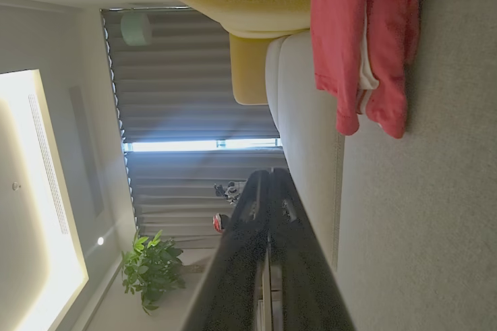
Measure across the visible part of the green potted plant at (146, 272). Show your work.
Physical span ≈ 71.9 cm
Opposite edges: (125, 291), (176, 247)
Apparent span = sqrt((176 - 125)^2 + (291 - 247)^2) = 67 px
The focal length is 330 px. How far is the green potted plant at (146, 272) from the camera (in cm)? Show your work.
Depth = focal length * physical span / apparent span = 330 * 71.9 / 67 = 354.1 cm
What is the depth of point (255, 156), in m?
4.070
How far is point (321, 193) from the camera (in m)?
0.742
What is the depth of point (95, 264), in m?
3.784
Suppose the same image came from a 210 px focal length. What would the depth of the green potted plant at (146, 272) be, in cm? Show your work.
Depth = focal length * physical span / apparent span = 210 * 71.9 / 67 = 225.4 cm
